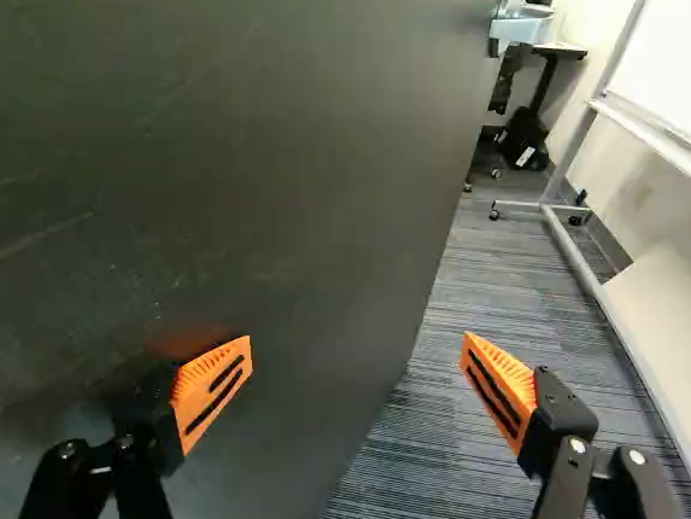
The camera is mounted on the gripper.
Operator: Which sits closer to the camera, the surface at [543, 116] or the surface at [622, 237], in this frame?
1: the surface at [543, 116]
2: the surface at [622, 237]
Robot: 2: the surface at [622, 237]
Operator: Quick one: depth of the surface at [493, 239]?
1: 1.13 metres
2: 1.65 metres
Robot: 2: 1.65 metres
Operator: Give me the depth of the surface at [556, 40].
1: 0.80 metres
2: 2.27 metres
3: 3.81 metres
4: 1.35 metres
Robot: 2: 2.27 metres
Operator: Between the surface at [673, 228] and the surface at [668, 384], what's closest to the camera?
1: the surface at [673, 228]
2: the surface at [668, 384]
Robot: 2: the surface at [668, 384]
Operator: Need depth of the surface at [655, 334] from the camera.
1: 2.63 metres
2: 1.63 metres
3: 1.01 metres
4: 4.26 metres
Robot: 3: 1.01 metres
